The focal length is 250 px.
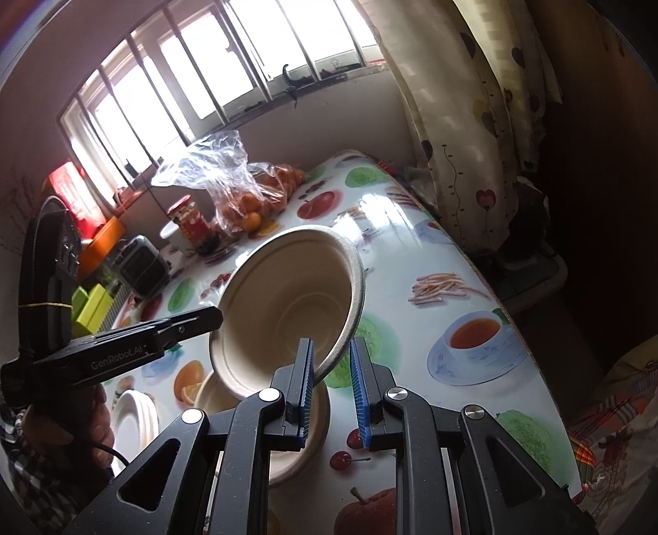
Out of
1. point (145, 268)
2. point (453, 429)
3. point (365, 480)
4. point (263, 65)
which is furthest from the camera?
point (263, 65)

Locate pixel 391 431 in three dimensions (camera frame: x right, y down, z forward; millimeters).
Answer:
(19, 46, 65)

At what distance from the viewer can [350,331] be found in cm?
12.3

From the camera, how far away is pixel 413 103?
37.7 centimetres

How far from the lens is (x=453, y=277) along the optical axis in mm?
245

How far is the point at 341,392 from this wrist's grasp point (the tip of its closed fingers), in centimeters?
11.3

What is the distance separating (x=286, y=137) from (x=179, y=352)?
1.914ft

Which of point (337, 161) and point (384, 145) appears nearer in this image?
point (337, 161)

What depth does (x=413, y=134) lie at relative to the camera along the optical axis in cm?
59.8

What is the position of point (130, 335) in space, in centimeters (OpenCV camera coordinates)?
(-10.0, 2.8, 9.8)

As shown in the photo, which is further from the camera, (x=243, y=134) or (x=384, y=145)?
(x=384, y=145)

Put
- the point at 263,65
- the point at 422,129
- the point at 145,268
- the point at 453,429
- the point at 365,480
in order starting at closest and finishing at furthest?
1. the point at 453,429
2. the point at 365,480
3. the point at 422,129
4. the point at 145,268
5. the point at 263,65

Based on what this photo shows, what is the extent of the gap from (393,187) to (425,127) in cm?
14.9

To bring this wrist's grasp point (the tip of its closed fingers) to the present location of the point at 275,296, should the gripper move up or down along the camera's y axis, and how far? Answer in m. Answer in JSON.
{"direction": "up", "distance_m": 0.022}

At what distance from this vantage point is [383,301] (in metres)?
0.27

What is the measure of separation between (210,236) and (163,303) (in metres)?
0.19

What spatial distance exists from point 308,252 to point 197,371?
246 millimetres

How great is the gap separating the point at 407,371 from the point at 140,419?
333mm

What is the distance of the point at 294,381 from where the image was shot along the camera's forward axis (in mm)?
89

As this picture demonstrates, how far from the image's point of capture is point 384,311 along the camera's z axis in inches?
10.15

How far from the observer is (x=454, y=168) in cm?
41.3

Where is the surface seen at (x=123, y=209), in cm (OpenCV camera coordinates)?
(-74.5, -25.6, 67.2)

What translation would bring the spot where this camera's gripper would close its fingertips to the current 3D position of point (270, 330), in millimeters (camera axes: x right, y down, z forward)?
(-50, 6, 76)

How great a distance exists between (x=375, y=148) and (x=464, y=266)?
540 mm

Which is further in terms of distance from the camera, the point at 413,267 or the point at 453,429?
the point at 413,267

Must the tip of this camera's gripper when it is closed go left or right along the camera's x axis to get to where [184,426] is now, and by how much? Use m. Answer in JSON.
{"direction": "left", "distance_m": 0.044}

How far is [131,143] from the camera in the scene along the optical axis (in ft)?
1.84
